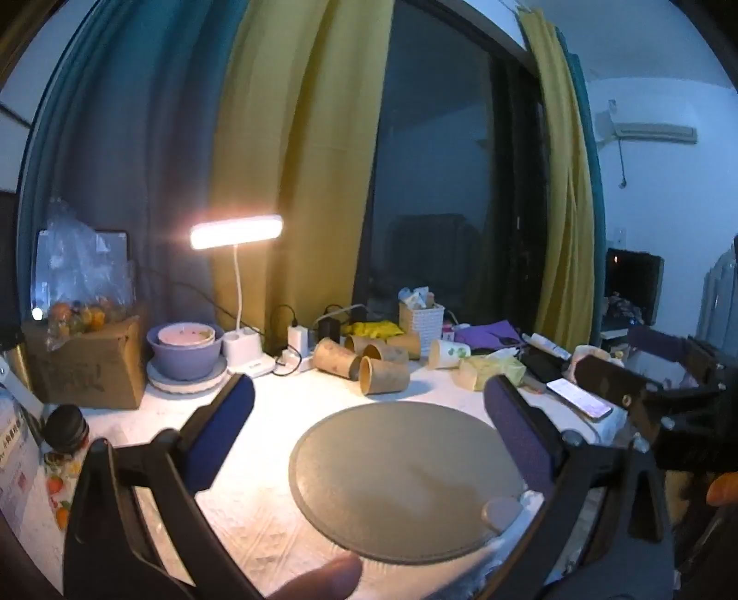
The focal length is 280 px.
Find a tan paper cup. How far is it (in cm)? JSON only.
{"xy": [377, 375], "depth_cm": 48.5}
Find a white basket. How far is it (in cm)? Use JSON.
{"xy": [426, 321], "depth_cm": 71.9}
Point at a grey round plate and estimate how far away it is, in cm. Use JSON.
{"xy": [395, 482], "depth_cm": 28.8}
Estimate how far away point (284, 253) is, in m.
0.599
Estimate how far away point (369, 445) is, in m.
0.360
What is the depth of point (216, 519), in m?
0.192
